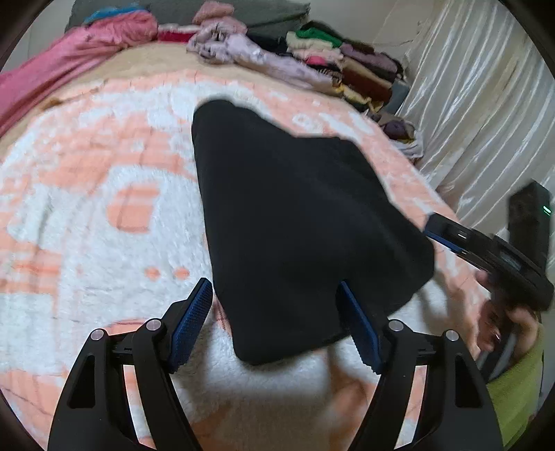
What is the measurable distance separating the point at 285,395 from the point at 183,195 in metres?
0.178

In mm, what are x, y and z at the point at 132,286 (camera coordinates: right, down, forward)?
(-97, 39, 116)

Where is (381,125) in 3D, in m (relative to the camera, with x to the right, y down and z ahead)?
(0.766, -0.741, 1.271)

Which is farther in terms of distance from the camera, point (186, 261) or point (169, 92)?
point (169, 92)

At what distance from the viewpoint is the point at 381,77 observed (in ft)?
4.285

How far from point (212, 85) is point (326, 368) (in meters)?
0.502

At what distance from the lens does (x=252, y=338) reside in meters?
0.102

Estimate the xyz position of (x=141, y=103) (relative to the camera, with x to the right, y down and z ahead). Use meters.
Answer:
(-0.226, -0.210, 0.260)

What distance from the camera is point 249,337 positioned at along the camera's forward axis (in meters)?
0.102

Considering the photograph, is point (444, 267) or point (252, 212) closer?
point (252, 212)

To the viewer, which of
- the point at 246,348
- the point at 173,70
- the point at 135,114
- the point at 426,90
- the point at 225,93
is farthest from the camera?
the point at 426,90

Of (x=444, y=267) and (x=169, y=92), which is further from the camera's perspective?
(x=169, y=92)

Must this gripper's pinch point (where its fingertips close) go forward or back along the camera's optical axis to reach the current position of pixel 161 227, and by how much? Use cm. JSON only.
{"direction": "forward", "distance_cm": 2.1}

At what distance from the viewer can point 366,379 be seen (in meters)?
0.123

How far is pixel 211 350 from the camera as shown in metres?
0.111

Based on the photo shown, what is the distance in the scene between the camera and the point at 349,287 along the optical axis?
101mm

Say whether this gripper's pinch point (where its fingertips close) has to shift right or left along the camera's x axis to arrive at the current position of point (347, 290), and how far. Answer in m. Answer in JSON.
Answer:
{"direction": "right", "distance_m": 0.036}

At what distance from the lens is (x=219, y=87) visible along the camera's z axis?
374mm

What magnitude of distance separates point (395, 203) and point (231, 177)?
0.280 m

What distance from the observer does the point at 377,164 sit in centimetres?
38.6

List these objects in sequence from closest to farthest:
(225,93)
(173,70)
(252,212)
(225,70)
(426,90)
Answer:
(252,212) < (225,93) < (173,70) < (225,70) < (426,90)

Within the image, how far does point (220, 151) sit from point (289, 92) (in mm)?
510

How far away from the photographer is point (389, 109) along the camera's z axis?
1474 millimetres

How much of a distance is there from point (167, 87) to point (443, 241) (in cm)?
50.5

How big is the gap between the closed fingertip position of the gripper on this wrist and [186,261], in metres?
0.067

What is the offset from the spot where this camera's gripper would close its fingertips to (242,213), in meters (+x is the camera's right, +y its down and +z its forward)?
(-0.021, -0.044, 0.004)

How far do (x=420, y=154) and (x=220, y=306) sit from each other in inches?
65.89
